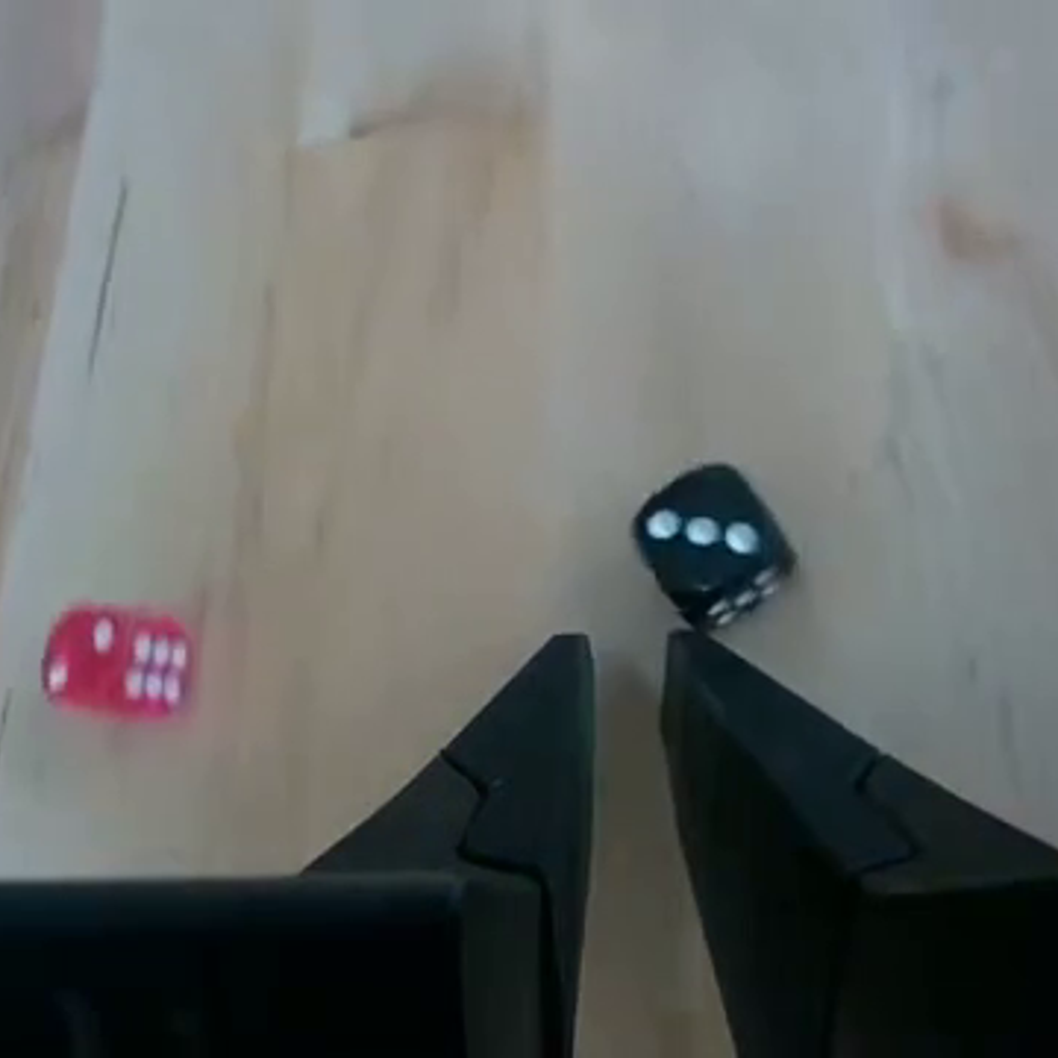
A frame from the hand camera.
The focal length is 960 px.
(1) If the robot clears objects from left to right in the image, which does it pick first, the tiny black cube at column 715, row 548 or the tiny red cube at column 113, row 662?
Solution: the tiny red cube
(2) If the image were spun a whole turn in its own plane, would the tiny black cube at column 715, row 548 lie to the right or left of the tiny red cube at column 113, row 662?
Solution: right
